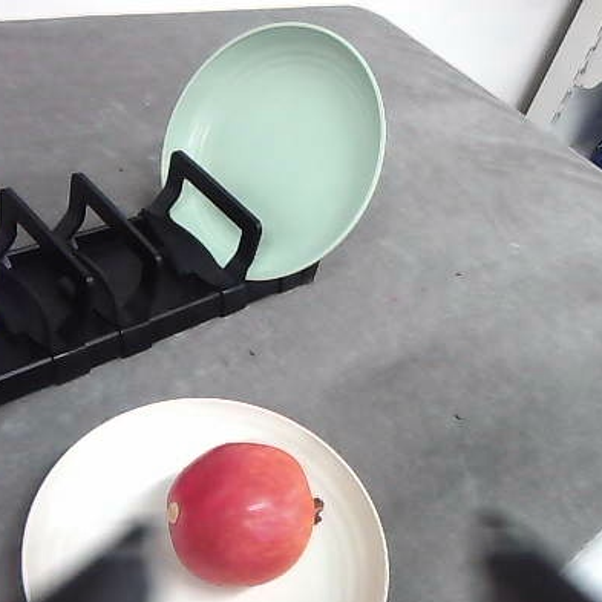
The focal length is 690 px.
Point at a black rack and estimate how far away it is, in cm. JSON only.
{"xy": [78, 299], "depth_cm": 44.3}
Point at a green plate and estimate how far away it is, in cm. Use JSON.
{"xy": [279, 115], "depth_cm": 57.3}
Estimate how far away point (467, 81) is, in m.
1.006
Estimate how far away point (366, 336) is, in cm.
57.8
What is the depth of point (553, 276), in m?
0.717
